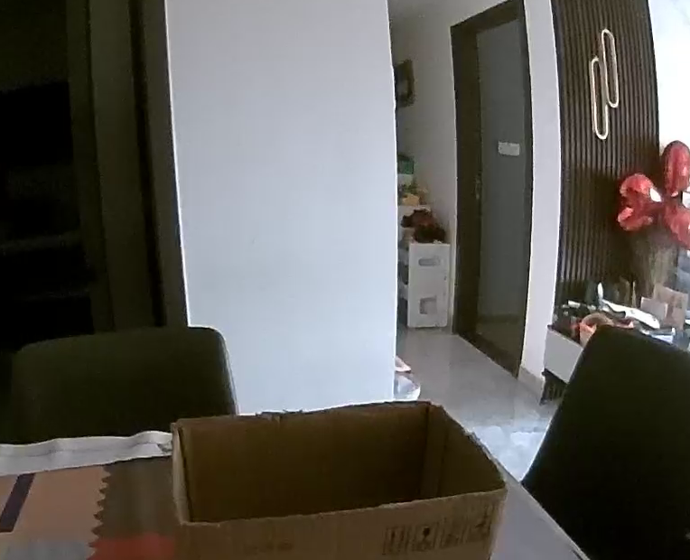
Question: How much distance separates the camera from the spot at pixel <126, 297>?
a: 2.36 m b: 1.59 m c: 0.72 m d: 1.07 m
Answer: b

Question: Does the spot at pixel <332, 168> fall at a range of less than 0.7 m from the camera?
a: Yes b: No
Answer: b

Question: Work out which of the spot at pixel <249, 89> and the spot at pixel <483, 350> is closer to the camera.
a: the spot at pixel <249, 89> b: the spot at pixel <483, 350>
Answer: a

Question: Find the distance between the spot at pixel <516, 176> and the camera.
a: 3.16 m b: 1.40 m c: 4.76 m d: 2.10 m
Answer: a

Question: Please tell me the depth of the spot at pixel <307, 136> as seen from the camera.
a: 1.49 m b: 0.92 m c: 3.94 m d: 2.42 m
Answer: a

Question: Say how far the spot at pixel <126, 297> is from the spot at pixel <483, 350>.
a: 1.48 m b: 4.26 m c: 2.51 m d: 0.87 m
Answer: c

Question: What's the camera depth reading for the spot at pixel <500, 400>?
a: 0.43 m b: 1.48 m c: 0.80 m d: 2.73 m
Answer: d

